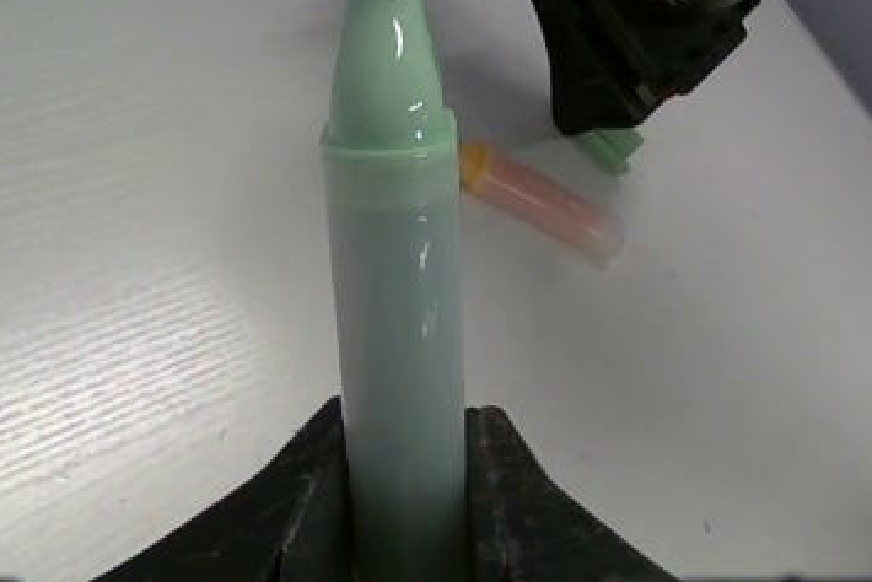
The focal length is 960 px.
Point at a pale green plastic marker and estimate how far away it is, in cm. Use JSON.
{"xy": [389, 143], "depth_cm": 9.6}
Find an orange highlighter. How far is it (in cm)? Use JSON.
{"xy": [492, 178], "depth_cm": 41.9}
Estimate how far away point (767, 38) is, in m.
0.640
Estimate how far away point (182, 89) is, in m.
0.368
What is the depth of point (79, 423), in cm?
28.8
